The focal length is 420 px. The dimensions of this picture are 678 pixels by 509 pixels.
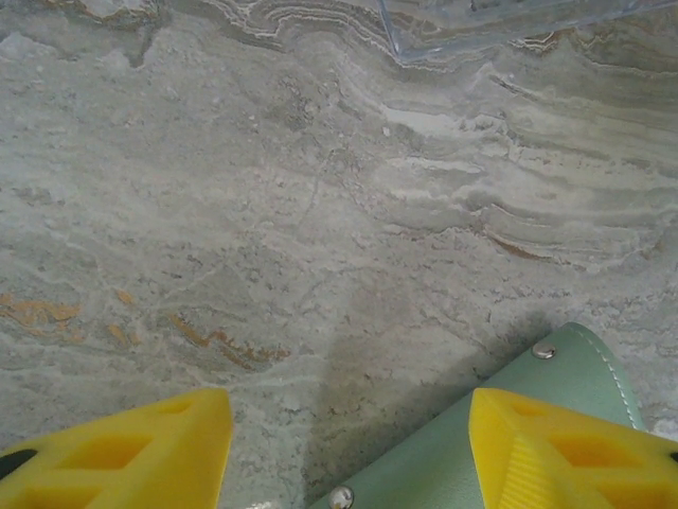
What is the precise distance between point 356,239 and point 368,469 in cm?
6.6

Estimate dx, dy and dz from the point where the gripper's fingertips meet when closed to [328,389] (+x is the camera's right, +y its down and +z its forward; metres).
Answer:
(-0.006, 0.004, 0.026)

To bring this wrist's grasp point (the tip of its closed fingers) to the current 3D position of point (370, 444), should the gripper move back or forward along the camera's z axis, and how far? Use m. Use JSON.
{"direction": "forward", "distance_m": 0.029}

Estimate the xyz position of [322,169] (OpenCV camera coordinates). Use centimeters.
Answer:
(-0.6, -2.5, 12.4)

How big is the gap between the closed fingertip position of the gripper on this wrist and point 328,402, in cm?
2.8

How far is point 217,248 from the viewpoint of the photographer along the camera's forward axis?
0.114m

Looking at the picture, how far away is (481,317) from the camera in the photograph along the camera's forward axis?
0.441 ft

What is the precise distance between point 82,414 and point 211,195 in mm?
64

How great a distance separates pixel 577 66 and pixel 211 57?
131mm

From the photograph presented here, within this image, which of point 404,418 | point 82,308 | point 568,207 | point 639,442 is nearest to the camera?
point 639,442

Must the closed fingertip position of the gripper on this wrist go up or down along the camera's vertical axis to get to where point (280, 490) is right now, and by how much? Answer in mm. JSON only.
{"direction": "down", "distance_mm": 30}

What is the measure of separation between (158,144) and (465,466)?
4.71 inches

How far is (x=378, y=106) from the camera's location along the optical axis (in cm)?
13.0

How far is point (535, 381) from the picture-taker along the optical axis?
0.398ft

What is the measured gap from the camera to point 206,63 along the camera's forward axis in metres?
0.117

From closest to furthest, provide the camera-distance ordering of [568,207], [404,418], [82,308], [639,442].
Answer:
[639,442], [82,308], [404,418], [568,207]

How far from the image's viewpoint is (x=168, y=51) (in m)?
0.114

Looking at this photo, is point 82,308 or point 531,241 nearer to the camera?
point 82,308

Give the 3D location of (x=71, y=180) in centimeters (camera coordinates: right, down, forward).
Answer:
(-7.0, -1.9, 10.5)

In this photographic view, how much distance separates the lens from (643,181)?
158 mm

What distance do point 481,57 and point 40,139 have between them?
135 millimetres

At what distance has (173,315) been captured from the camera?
110 millimetres

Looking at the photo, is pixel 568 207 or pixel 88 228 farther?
pixel 568 207

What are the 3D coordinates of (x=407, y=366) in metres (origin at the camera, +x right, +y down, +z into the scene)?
(0.019, 0.034, 0.126)

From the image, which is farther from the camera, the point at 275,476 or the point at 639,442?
the point at 275,476

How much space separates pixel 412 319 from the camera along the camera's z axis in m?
0.128

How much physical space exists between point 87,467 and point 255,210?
72 mm
